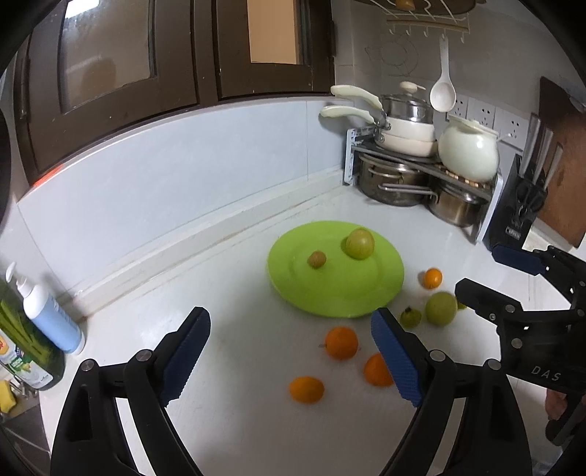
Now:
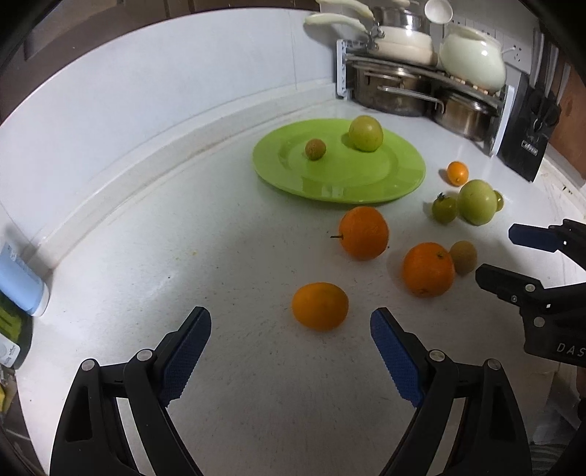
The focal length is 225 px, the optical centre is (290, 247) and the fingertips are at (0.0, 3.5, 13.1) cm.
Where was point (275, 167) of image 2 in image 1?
[284, 274]
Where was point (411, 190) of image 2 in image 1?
[389, 298]
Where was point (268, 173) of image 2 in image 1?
[278, 282]
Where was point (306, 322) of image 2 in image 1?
[297, 398]
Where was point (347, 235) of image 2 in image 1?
[330, 344]
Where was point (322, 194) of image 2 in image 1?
[318, 306]
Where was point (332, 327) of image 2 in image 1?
[316, 400]
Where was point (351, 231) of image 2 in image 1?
[333, 343]
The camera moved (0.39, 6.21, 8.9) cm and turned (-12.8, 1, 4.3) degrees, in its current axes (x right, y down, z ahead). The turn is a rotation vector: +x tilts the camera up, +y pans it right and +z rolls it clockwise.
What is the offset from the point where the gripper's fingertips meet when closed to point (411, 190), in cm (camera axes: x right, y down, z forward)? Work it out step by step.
Match in image 1: (389, 298)
Lens distortion: too large to triangulate
Depth by eye ≈ 20.4 cm
Right of the camera ≈ 12.5 cm
Down from the camera ≈ -5.9 cm
Offset = (right, down, depth) - fingertips = (12.5, -5.9, 20.4) - (0.0, 3.5, 13.1) = (12.5, -9.4, 7.3) cm
Would the fingertips close on that exact spot? no
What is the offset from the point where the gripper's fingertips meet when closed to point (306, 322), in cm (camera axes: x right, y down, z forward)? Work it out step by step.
Match in image 1: (297, 398)
Lens distortion: too large to triangulate
Depth by eye ≈ 13.5 cm
Right of the camera ≈ 1.0 cm
Down from the camera ≈ 4.7 cm
Offset = (right, down, depth) - fingertips = (1.0, 4.7, 13.5) - (0.0, 3.5, 13.1) = (1.0, 1.2, 0.4) cm
Would the fingertips close on that exact spot? maybe
